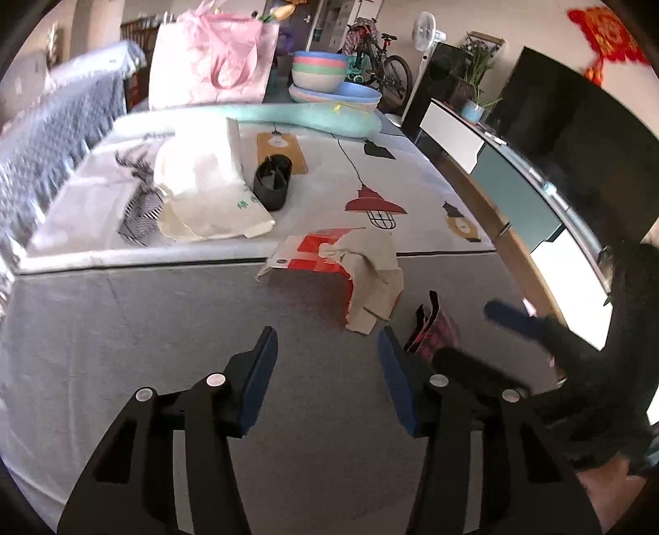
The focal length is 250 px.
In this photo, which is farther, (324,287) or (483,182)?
(483,182)

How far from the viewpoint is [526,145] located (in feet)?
2.991

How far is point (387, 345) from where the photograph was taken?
10.4 centimetres

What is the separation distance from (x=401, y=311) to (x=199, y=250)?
0.553 ft

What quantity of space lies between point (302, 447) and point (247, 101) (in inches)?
18.99

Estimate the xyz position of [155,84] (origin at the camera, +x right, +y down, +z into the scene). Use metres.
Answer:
(-0.279, -0.295, 0.250)

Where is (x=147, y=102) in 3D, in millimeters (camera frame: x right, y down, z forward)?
(-398, -363, 352)

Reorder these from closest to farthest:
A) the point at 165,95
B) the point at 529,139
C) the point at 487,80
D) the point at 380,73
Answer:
the point at 165,95
the point at 529,139
the point at 487,80
the point at 380,73

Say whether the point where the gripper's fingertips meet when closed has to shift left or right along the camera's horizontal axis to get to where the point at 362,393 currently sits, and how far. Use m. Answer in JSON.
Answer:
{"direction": "right", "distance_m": 0.021}

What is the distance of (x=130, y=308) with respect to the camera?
0.136 metres

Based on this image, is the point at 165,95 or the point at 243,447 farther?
the point at 165,95

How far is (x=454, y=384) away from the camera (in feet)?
0.232

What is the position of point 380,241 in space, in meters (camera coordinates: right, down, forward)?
(0.036, -0.019, 0.181)

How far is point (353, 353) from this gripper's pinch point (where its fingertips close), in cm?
4.5

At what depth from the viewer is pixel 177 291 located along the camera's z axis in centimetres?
15.6

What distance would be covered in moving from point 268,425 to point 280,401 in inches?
0.68

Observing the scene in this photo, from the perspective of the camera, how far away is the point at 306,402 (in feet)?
0.450

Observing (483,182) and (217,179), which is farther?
(483,182)

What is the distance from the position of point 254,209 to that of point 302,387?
0.155 metres

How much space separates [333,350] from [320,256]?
6.3 cm

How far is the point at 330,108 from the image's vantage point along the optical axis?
1.119 feet

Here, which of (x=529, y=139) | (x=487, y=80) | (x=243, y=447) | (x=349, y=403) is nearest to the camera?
(x=243, y=447)

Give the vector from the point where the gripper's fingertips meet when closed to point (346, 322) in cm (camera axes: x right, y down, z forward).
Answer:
(1.2, 0.3, 4.6)

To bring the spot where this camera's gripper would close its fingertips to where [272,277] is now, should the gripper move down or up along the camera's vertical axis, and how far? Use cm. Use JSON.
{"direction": "up", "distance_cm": 2.8}

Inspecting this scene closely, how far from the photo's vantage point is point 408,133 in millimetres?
1700

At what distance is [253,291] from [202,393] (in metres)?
0.112

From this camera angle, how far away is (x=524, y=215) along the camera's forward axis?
0.874m
